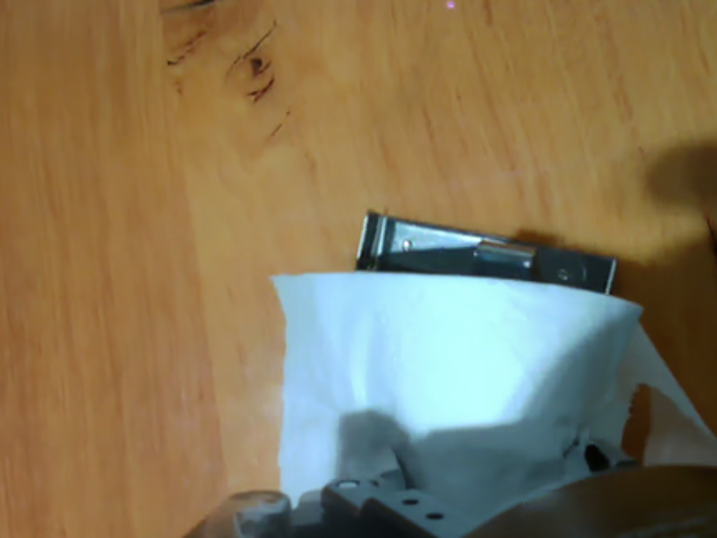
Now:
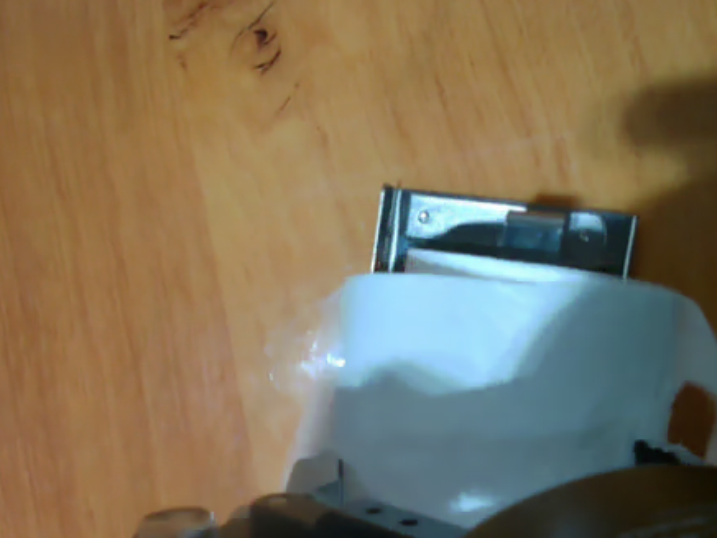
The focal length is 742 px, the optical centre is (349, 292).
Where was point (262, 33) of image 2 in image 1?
[257, 62]
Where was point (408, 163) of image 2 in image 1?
[394, 192]
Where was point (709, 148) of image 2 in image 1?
[691, 187]
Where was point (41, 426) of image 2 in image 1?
[20, 441]
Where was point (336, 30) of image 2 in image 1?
[328, 61]
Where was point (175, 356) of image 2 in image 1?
[155, 375]
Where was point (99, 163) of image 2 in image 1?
[92, 182]
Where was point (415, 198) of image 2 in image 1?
[399, 226]
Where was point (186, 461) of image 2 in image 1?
[161, 482]
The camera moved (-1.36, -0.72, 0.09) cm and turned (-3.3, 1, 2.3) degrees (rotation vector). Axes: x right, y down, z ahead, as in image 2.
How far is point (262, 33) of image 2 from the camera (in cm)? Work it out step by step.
Match in image 1: (257, 62)
Lens distortion: small
With the camera's turn undone = (257, 62) rotated by (3.3, -1, -2.3) degrees = (232, 18)
Parallax in x = 232 - 262 = -30 px
Pixels from centre = 232 - 349 = -117 px
Depth = (focal length * move right - pixels from centre * move ahead) / parallax = (742 * (-1.36) - (-117) * 0.09) / (-30) = (-1009.12 - (-10.53)) / (-30) = -998.59 / (-30) = 33.3 cm
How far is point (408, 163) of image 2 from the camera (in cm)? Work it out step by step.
Match in image 1: (394, 192)
Lens distortion: small
With the camera's turn undone = (394, 192) rotated by (3.3, -1, -2.3) degrees = (376, 147)
Parallax in x = 376 - 408 = -32 px
Pixels from centre = 376 - 349 = 27 px
Depth = (focal length * move right - pixels from centre * move ahead) / parallax = (742 * (-1.36) - 27 * 0.09) / (-32) = (-1009.12 - 2.43) / (-32) = -1011.55 / (-32) = 31.6 cm
